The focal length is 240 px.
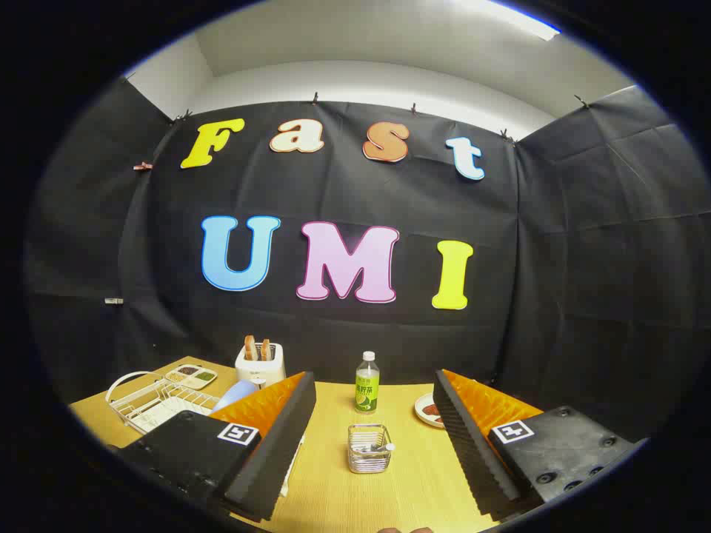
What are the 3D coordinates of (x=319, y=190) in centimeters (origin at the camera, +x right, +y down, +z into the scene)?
(-14.2, -33.4, 88.4)

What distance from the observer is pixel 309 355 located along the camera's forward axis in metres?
0.814

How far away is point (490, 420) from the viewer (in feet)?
0.227

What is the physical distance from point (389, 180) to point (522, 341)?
0.979 meters

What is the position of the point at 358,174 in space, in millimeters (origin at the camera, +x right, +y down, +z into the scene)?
(6, -423, 908)

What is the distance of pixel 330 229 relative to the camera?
86.2 centimetres

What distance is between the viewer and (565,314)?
66.7 centimetres

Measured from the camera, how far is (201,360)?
0.769 m

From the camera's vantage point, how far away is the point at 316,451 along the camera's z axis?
374 mm

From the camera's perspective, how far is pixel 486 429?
0.063m

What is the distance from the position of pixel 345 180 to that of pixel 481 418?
95.0 cm

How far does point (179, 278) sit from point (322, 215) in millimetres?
659

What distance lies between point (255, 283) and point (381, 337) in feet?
1.666

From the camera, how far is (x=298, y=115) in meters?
0.917

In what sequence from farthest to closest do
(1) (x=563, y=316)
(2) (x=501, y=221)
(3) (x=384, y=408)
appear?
(2) (x=501, y=221) > (1) (x=563, y=316) > (3) (x=384, y=408)

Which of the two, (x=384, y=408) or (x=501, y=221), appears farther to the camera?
(x=501, y=221)

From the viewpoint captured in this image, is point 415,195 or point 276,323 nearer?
point 276,323
